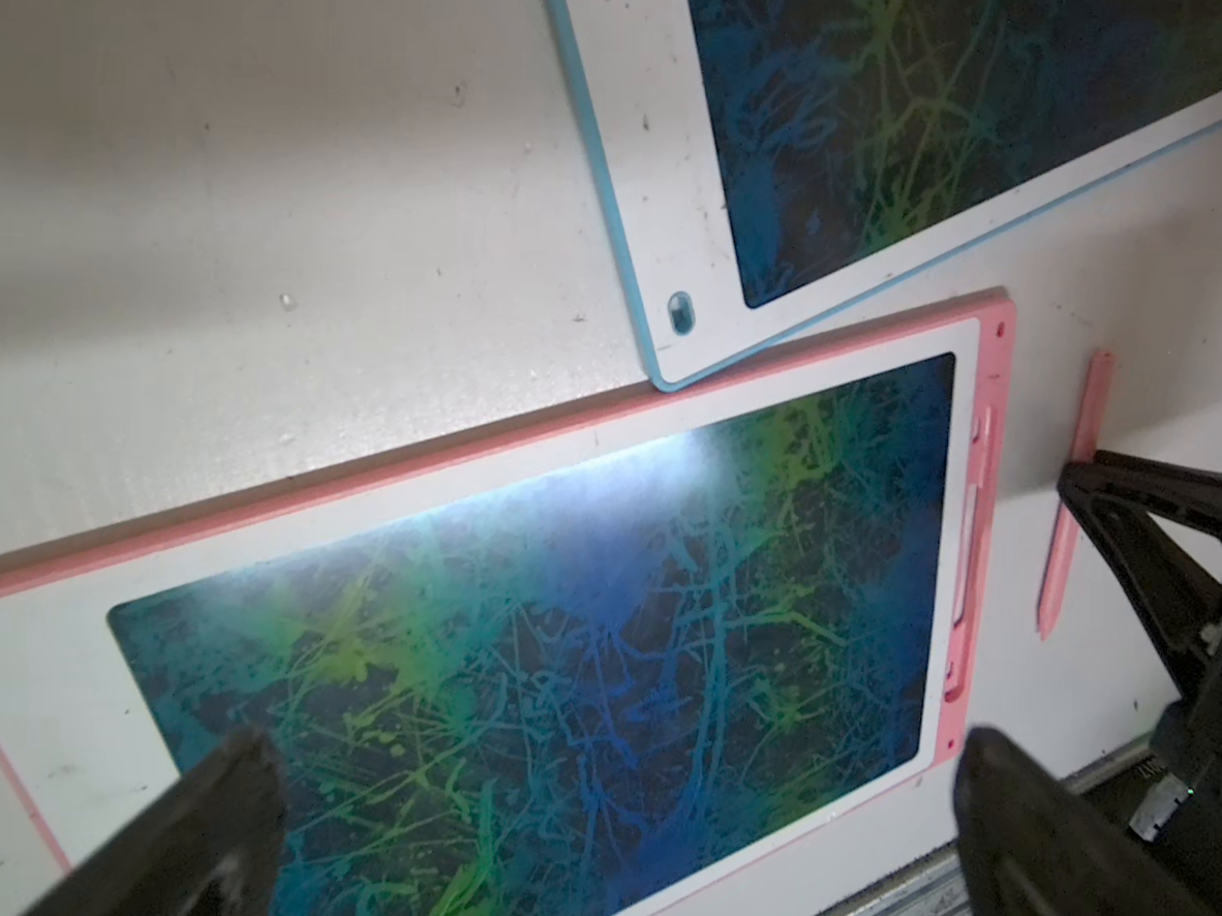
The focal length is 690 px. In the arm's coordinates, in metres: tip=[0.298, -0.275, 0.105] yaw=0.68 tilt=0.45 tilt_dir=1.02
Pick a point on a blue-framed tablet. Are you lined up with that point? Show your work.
Blue-framed tablet: pixel (597, 111)
Spot straight below the gripper: (469, 479)
Gap right in the image ≈ 0.034 m
Gap up in the image ≈ 0.080 m
Image right, in the arm's axes = (cos(yaw), sin(yaw)) = (cos(0.68), sin(0.68)) = (0.778, 0.629)
Image up, in the arm's axes = (-sin(yaw), cos(yaw)) = (-0.629, 0.778)
Move = gap right × image right + gap up × image up = 0.034 × (0.778, 0.629) + 0.080 × (-0.629, 0.778) = (-0.024, 0.084) m
New position = tip + move = (0.298, -0.275) + (-0.024, 0.084) = (0.274, -0.191) m
Distance to move = √((-0.024)² + 0.084²) = 0.087 m
Lined up (within 0.02 m)? 0.087 ≥ 0.02, so no
